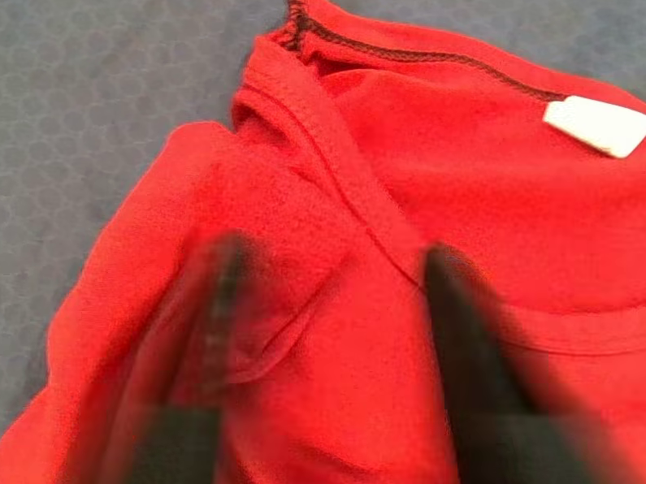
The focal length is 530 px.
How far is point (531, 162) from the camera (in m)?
0.157
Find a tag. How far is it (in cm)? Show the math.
Location: (604, 124)
Opposite edges: (550, 102), (641, 140)
Apparent size = √((641 - 550)² + (140 - 102)²) = 99 px
Physical size ≈ 3.0 cm
Depth = focal length × physical size / apparent size = 530 × 3.0 / 99 = 16.1 cm
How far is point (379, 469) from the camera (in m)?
0.143
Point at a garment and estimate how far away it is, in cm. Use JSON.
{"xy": [388, 155], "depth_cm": 15.5}
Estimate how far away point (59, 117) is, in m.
0.170
